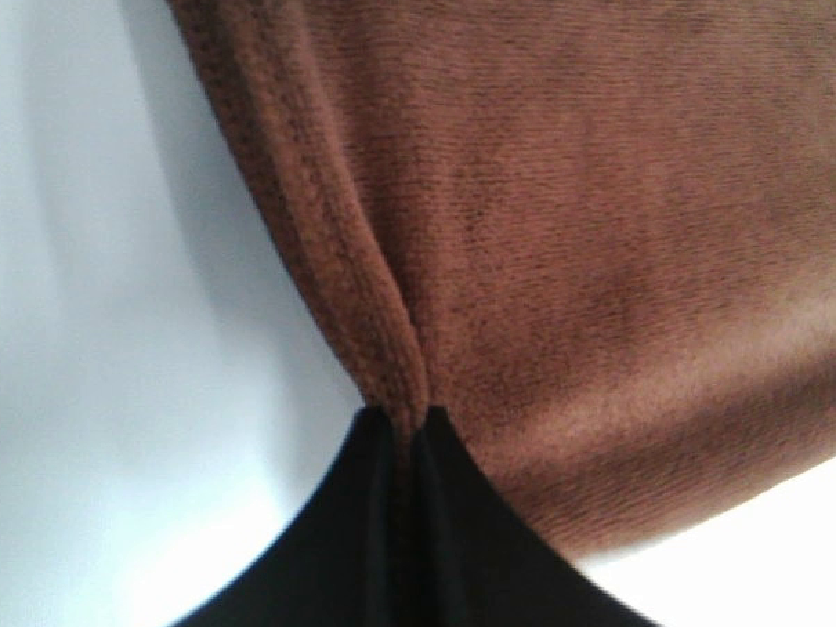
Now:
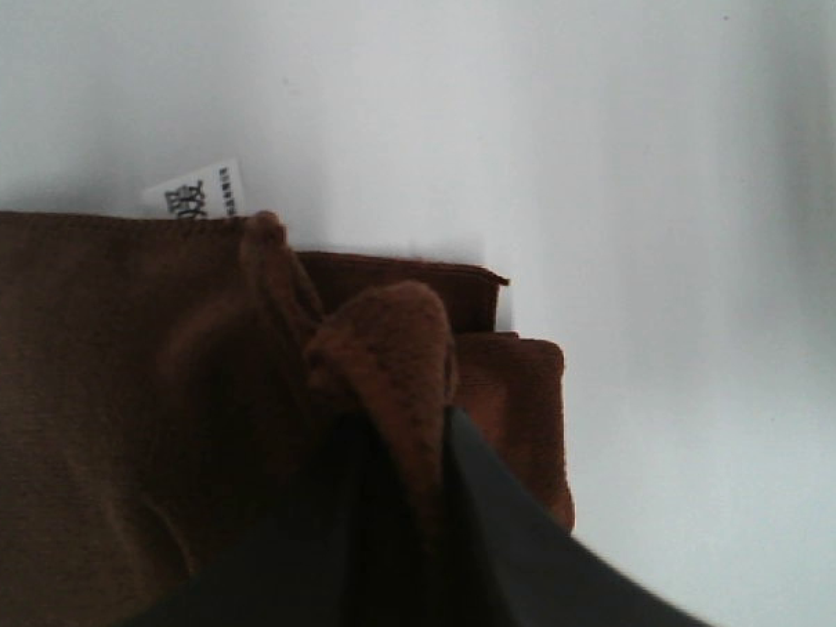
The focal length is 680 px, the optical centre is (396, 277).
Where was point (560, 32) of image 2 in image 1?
out of view
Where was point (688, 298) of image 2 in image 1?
out of view
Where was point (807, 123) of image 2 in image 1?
out of view
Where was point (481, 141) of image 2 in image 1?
out of view
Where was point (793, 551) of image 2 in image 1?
out of view
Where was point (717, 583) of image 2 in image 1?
out of view
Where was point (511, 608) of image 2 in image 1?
on the gripper
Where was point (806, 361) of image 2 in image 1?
out of view
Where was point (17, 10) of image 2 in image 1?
out of view
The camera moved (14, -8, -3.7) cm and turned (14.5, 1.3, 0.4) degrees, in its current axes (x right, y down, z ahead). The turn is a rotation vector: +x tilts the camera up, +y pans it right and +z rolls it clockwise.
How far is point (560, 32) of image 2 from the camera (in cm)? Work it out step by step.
Same point in image 1: out of view, so can't triangulate
Estimated depth ~ 28.9 cm
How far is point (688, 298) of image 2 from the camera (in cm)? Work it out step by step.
Same point in image 1: out of view, so can't triangulate
Estimated depth ~ 32.1 cm
